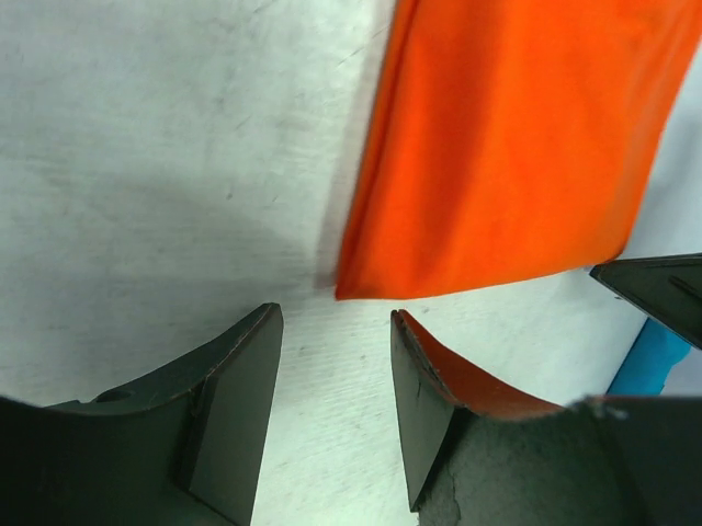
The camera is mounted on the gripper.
Need the closer of the long folded strip at [516, 144] and the surface at [359, 249] to the camera. Format: JSON
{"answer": "surface at [359, 249]"}
What's the as-the-crow-flies distance from the long folded strip at [516, 144] to the surface at [215, 270], in inches? Format: JSON
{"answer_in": 5.3}
How far is the surface at [274, 287] from me, looking through this camera, in inches? Format: JSON
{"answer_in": 5.8}
distance from camera to the surface at [557, 340], in inches? Format: JSON
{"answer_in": 13.1}
Verify: the surface at [81, 367] has smaller depth from the camera than the surface at [347, 364]. Format: JSON
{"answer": true}
Is the surface at [215, 270] less than 8 in from the camera? Format: JSON
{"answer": true}
